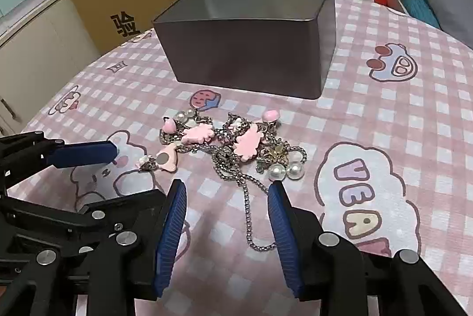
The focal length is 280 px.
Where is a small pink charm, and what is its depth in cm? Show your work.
Pixel: (247, 143)
Edge pixels: (236, 154), (261, 132)
Size in the image = sqrt((261 - 236)**2 + (154 - 132)**2) = 33 px
Physical size ~ 2.2 cm
Distance = focal length * physical size / size in the image = 280 * 2.2 / 33 = 18.7 cm
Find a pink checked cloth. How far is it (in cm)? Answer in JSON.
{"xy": [444, 125], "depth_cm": 15.3}
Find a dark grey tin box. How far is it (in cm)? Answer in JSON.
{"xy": [262, 35], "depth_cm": 18.3}
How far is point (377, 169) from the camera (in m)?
0.149
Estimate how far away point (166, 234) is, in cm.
8.4
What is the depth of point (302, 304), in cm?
10.8
